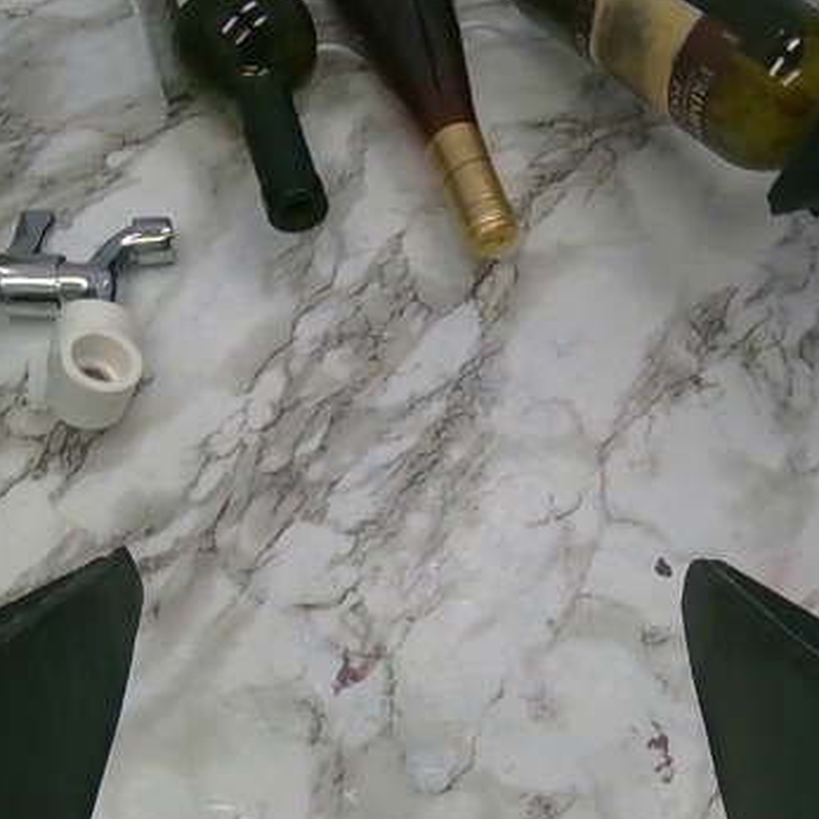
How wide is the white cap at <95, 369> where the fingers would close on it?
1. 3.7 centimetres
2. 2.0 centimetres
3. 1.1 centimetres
1
